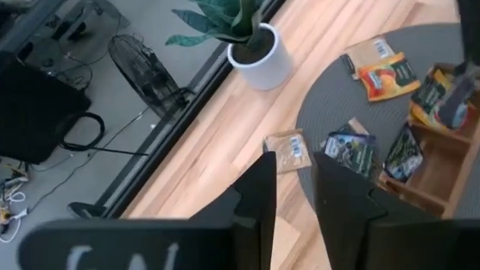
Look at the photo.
Q1. With the gripper not moving, is it right or left that the plant located at 229,1 must go in the image to align with it?
[1] right
[2] left
A1. [1]

Q2. Given the fingertips' 500 millimeters straight-line range, does the barcode located at 294,140 lie in range?
[1] Yes
[2] No
A2. [1]

Q3. To put the barcode located at 294,140 at the plant located at 229,1, which way in the frame must it move? Pick up or down.
[1] down
[2] up
A3. [2]

